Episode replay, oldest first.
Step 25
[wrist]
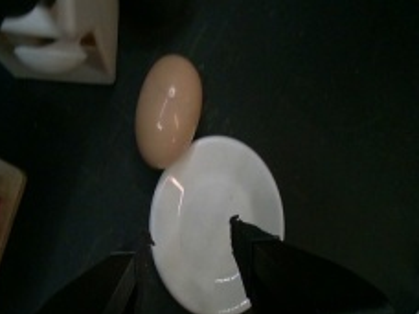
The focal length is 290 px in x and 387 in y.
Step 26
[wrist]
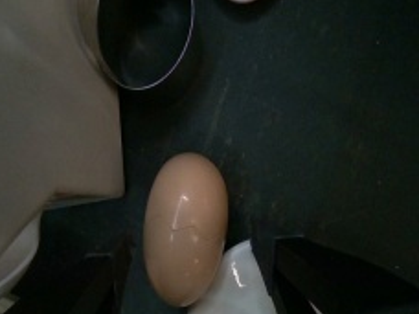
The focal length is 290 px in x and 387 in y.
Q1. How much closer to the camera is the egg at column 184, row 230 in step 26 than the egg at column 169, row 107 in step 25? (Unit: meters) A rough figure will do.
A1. 0.04m

